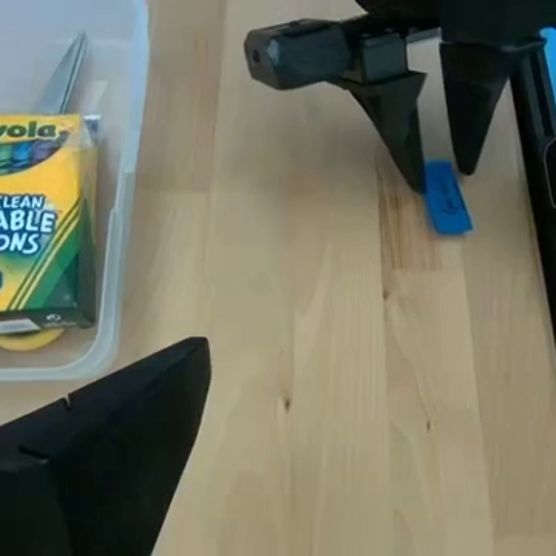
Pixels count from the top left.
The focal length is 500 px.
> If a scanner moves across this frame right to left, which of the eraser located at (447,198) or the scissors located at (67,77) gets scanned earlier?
The eraser
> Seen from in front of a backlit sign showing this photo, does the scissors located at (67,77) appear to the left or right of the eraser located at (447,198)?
Left
